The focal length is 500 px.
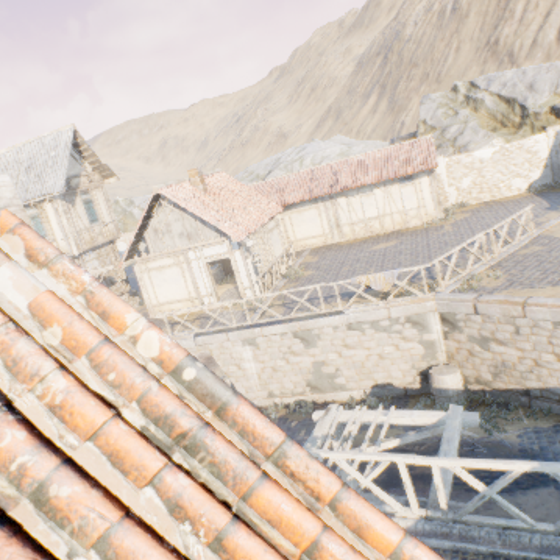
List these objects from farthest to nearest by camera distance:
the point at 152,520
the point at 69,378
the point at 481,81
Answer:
the point at 481,81, the point at 69,378, the point at 152,520

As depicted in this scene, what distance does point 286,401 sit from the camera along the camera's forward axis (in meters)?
19.3

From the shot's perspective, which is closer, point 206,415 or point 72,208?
point 206,415

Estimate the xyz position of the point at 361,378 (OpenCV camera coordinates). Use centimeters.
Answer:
(286, 355, 1837)

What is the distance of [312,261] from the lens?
27148 millimetres

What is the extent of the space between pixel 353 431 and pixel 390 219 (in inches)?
780

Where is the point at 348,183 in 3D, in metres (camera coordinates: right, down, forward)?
(3.76, -5.46, 28.63)

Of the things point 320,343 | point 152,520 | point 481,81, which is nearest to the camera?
point 152,520

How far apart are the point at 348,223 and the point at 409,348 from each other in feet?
43.7

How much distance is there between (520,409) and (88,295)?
1645 cm

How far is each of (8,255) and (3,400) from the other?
0.62 meters

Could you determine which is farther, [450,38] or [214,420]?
[450,38]

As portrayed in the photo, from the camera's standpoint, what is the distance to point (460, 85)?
124 feet

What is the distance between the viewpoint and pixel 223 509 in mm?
1299

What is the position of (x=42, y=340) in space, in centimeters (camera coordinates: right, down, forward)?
(-75, 19, 151)

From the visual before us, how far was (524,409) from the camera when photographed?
51.3ft

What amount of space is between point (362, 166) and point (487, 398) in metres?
17.0

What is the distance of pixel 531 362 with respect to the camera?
15.2 meters

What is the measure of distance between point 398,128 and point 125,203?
1342 inches

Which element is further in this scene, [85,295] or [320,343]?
[320,343]

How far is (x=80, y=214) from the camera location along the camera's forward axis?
79.3 feet

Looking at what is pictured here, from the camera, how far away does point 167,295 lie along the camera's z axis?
2342 centimetres

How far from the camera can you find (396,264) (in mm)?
22254
